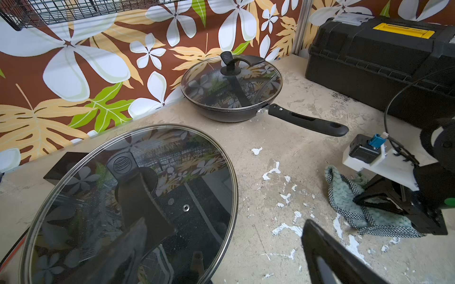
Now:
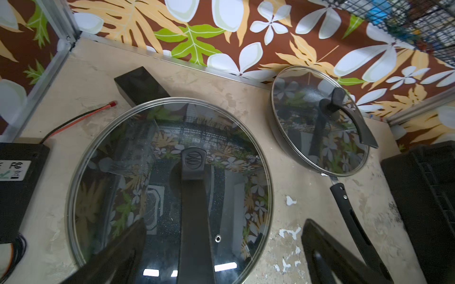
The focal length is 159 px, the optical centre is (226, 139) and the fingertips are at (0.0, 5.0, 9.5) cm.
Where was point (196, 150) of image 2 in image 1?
[120, 156]
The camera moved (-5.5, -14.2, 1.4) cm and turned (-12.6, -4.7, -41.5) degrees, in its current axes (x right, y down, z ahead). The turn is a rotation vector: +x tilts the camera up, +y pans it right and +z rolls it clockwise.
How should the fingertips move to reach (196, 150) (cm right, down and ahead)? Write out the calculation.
Same point in image 1: (120, 156)
Lens distortion: small
With the camera's turn undone = (120, 156) rotated by (12.6, 4.7, 41.5) degrees = (160, 53)
Shift in y = 53 - 150 = -97 px
Pixels from centre = 53 - 139 = -86 px
Depth = (focal length · move down - pixels from centre · move ahead) / shift = (159 · (-14.2) - (-86) · 1.4) / (-97) = (-2257.8 - (-120.4)) / (-97) = -2137.4 / (-97) = 22.0 cm
Right of the camera = (x - centre x) · depth / focal length = (196 - 226) · 22.0 / 159 = -4.2 cm
Down from the camera = (y - centre y) · depth / focal length = (150 - 139) · 22.0 / 159 = 1.5 cm
From the fingertips = (right, down, depth) - fingertips = (-4.2, 1.5, 22.0) - (0.0, 5.0, 9.5) = (-4.2, -3.5, 12.5) cm
Is that point where the fingertips would close? no
